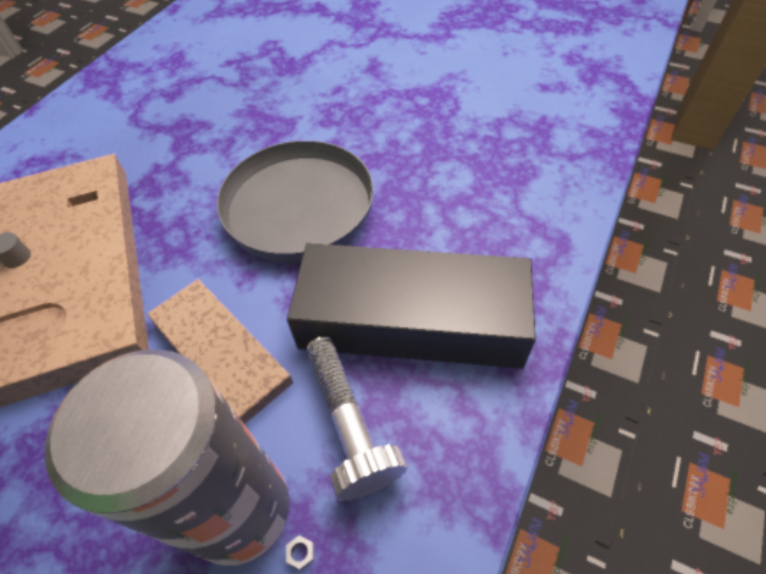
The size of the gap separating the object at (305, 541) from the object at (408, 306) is 10.6 cm.
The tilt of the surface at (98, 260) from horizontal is 0°.
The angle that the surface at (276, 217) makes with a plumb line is 90°.
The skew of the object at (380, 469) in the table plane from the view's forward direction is 19°.
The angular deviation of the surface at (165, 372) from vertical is 90°.
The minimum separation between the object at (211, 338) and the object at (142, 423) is 1.8 cm.
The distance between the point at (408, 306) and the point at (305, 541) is 13.3 cm.
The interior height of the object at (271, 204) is 1.5 cm.
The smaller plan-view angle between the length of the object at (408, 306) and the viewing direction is 80°.
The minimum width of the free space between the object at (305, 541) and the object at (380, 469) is 2.3 cm.
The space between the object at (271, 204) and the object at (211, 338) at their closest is 3.6 cm.
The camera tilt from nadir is 35°.
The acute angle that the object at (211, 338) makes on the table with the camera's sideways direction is 46°.
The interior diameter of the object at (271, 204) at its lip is 11.2 cm.
